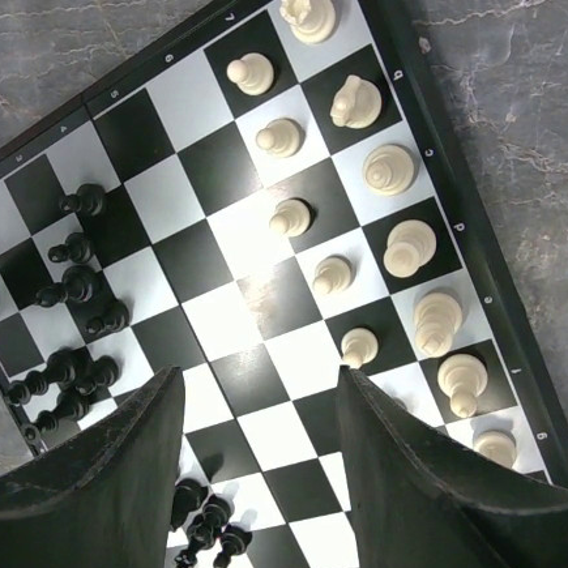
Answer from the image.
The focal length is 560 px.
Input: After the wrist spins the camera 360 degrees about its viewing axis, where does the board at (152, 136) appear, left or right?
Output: left
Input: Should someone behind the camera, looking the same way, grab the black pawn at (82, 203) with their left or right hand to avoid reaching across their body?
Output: left
